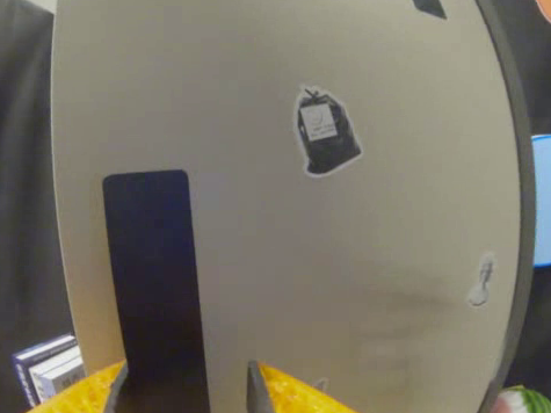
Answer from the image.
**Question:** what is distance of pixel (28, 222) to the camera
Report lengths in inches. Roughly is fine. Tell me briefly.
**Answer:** Approximately 30 inches.

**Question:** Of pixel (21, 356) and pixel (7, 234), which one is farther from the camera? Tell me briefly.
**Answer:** Pixel (7, 234) is farther.

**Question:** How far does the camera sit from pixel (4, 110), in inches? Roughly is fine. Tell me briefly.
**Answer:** I'd estimate 28 inches.

